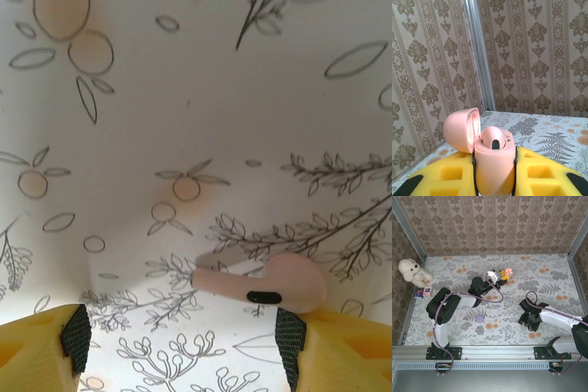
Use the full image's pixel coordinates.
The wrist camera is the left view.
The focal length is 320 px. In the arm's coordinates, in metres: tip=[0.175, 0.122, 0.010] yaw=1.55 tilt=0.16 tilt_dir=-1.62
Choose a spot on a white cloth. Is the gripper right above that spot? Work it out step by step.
White cloth: pixel (162, 98)
Going straight down, the gripper lands at: (185, 310)
Error right in the picture ~ -0.004 m
Error up in the picture ~ 0.062 m
Picture right, in the arm's axes = (cos(yaw), sin(yaw)) = (cos(1.55), sin(1.55)) = (0.021, 1.000)
Picture up, in the arm's axes = (-sin(yaw), cos(yaw)) = (-1.000, 0.021)
Move = error right * picture right + error up * picture up = -0.004 * (0.021, 1.000) + 0.062 * (-1.000, 0.021) = (-0.062, -0.003) m
New position = tip + move = (0.175, 0.122) + (-0.062, -0.003) = (0.113, 0.119) m
Distance to move = sqrt((-0.062)**2 + (-0.003)**2) = 0.062 m
Lined up (within 0.02 m)? 0.062 >= 0.02, so no
